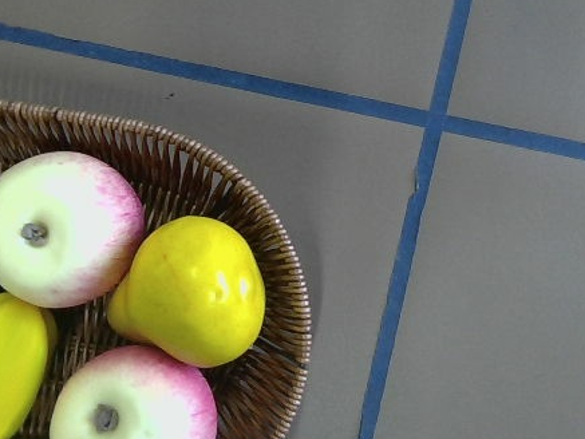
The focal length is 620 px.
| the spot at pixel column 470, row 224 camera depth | 36 centimeters |
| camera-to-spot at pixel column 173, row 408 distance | 31 centimeters |
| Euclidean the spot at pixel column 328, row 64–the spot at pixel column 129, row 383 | 21 centimeters |
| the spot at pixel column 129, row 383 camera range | 31 centimeters |
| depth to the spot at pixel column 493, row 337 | 36 centimeters |
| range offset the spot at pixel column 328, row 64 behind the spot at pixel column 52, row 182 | 6 centimeters |
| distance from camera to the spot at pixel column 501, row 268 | 36 centimeters |
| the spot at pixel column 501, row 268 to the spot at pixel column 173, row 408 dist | 20 centimeters |
